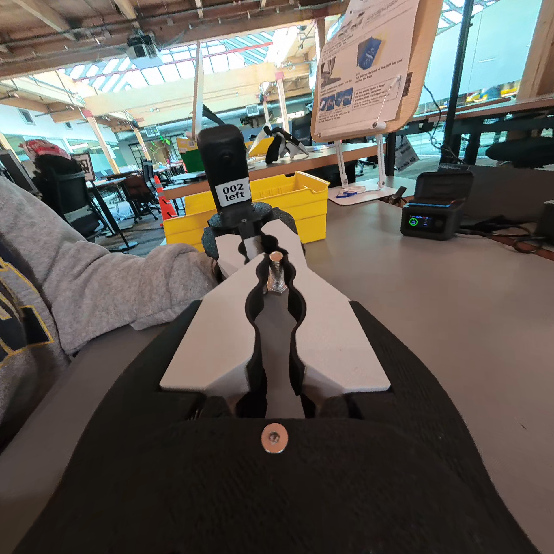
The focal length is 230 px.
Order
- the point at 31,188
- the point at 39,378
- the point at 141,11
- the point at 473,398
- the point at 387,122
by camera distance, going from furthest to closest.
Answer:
the point at 141,11
the point at 31,188
the point at 387,122
the point at 39,378
the point at 473,398

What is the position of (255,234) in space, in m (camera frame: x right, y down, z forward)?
(-0.024, -0.047, 0.259)

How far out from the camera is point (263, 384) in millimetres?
206

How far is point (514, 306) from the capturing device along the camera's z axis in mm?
227

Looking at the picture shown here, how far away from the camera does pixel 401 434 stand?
0.05m

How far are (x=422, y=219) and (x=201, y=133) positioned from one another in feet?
1.10

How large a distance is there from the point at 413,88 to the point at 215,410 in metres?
0.66

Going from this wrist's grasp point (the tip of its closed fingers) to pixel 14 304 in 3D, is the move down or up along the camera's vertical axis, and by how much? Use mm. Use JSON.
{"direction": "down", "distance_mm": 45}

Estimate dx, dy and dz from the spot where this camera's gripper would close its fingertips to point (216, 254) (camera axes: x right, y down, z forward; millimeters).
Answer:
(-55, -7, 58)

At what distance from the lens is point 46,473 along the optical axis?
0.17 metres

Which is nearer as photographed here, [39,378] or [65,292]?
[39,378]

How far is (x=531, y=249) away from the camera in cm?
29.8

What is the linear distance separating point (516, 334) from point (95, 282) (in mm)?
466

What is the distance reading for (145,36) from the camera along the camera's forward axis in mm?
4070

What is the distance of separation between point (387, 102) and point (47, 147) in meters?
2.75

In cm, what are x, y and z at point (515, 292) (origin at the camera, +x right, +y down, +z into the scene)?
(24.9, 1.6, 24.3)

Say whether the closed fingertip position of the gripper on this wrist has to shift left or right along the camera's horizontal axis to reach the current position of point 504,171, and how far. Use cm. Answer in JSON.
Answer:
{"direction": "right", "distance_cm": 40.8}

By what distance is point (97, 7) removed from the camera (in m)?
3.82

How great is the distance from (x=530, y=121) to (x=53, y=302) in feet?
7.22

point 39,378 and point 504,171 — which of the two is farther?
point 504,171

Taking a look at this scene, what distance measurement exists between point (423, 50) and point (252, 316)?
0.64m

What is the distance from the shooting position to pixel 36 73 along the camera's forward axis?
420.0 centimetres

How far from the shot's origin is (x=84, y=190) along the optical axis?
2.38 m

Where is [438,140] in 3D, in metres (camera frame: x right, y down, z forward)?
(2.836, -2.395, 4.083)

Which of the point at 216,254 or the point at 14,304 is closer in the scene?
the point at 216,254

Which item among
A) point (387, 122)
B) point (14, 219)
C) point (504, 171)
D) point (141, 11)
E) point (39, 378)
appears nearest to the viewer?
point (39, 378)

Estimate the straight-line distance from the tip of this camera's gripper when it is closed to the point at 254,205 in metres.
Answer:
0.15
